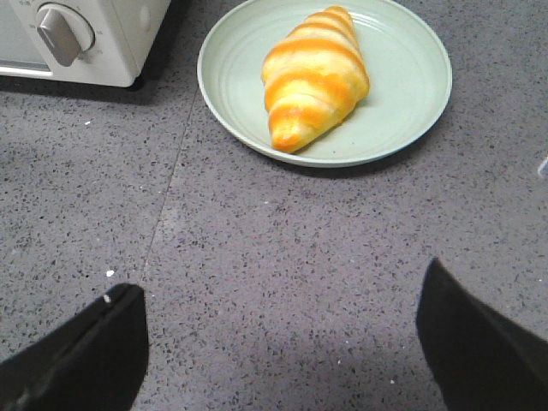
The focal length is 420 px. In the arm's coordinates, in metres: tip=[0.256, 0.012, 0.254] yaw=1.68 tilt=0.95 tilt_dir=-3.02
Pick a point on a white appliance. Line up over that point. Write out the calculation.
White appliance: at (96, 42)
Where the gripper would land: (288, 396)
Gap right in the picture ≈ -0.121 m
Gap up in the picture ≈ 0.206 m
Picture right, in the arm's axes = (cos(yaw), sin(yaw)) = (cos(1.68), sin(1.68)) = (-0.109, 0.994)
Picture up, in the arm's axes = (-sin(yaw), cos(yaw)) = (-0.994, -0.109)
Move = gap right · picture right + gap up · picture up = -0.121 · (-0.109, 0.994) + 0.206 · (-0.994, -0.109) = (-0.192, -0.143) m
Goal = tip + move = (0.256, 0.012) + (-0.192, -0.143) = (0.064, -0.131) m
Distance to move = √((-0.192)² + (-0.143)²) = 0.239 m
Lined up to begin with (within 0.02 m)? 0.239 ≥ 0.02, so no
